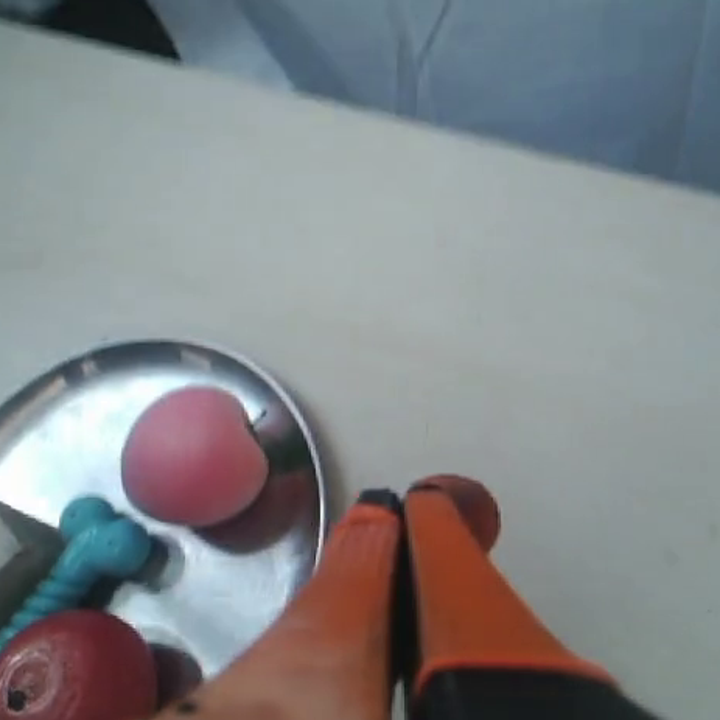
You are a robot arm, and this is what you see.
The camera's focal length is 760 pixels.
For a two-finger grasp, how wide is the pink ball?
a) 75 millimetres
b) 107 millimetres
a) 75 millimetres
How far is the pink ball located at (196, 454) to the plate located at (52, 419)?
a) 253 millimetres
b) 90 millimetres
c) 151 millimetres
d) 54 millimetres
c) 151 millimetres
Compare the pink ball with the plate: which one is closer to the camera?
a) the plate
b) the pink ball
b) the pink ball
